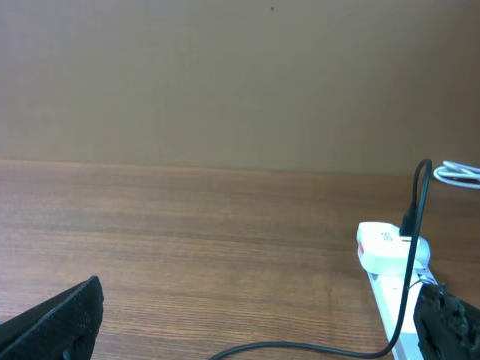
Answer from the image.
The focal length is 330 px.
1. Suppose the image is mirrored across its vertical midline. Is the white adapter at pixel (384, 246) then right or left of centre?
left
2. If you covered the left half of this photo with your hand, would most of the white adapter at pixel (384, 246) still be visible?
yes
